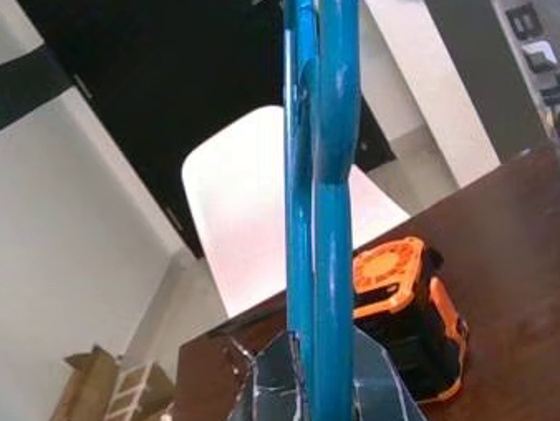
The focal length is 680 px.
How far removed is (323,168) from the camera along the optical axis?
75 mm

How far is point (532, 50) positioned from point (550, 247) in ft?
0.479

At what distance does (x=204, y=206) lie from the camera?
47.84 inches

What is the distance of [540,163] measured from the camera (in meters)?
0.638

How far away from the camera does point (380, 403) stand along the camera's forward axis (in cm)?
8.0

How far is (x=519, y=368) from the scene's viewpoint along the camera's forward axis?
15.94 inches

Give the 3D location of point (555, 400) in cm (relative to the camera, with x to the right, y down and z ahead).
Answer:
(15.2, 10.5, 36.8)

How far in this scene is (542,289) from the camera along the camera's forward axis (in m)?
0.462

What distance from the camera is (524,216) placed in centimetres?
56.4

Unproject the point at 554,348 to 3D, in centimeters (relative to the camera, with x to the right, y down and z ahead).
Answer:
(16.5, 8.4, 40.5)

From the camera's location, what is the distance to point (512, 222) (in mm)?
565

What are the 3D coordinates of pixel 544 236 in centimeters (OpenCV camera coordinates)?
(20.2, 2.0, 51.8)

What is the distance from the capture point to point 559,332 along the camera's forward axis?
16.29 inches
